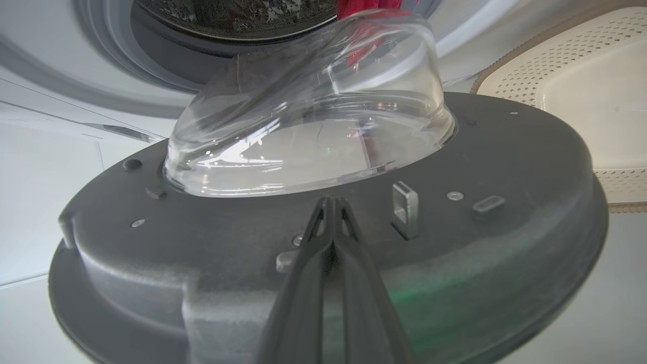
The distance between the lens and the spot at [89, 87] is 8.5 in.
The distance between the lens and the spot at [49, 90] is 7.9 in.
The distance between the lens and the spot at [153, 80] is 9.3 in.
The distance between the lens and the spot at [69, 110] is 9.1 in.
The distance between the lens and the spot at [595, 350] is 13.6 in.
